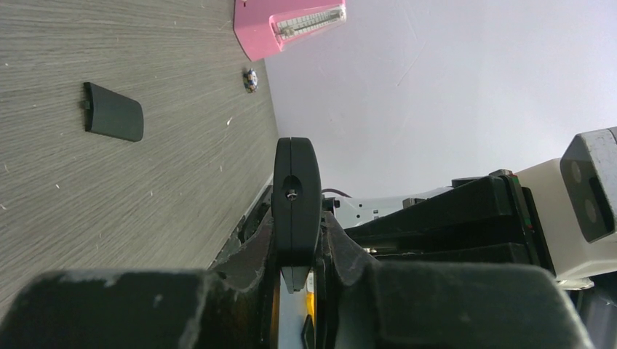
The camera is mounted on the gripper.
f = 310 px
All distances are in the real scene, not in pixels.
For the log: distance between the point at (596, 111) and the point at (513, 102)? 0.189 m
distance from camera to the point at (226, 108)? 0.499 m
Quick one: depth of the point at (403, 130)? 0.797 m
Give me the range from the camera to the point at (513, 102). 0.743 m
